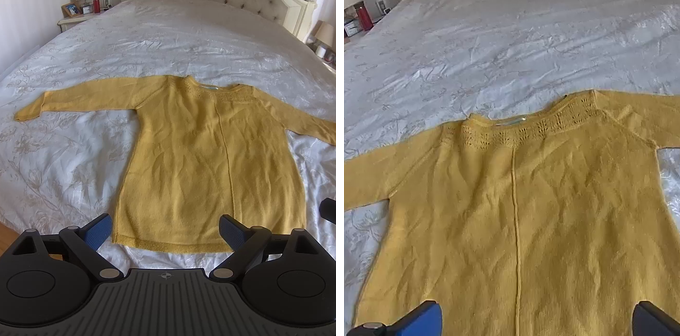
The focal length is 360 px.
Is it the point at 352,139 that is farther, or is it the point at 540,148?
the point at 352,139

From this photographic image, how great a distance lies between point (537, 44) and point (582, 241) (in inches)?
23.24

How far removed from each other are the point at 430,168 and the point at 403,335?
0.469 metres

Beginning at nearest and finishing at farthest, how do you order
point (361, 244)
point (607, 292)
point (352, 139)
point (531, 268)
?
point (607, 292) < point (531, 268) < point (361, 244) < point (352, 139)

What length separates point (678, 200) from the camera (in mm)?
387

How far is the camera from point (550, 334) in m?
0.306

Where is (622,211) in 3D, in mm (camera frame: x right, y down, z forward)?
(125, 47, 387)

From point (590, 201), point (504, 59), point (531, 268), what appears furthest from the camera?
point (504, 59)

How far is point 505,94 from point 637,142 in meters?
0.282

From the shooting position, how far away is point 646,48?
698 mm

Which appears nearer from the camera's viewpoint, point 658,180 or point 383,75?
point 658,180

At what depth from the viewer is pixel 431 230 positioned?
1.492 feet

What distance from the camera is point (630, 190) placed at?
1.344 ft

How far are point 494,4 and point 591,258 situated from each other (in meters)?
1.133

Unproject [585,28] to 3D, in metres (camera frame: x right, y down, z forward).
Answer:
(0.181, -0.364, 0.853)

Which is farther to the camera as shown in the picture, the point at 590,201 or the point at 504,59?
the point at 504,59

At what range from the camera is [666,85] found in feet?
1.877

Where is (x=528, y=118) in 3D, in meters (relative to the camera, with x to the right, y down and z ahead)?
(0.027, -0.083, 0.588)

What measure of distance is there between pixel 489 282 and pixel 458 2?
1.297 meters

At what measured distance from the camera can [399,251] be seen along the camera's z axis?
17.33 inches

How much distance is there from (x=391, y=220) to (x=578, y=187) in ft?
0.856

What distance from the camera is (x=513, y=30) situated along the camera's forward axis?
0.952 m

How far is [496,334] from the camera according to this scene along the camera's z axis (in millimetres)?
320
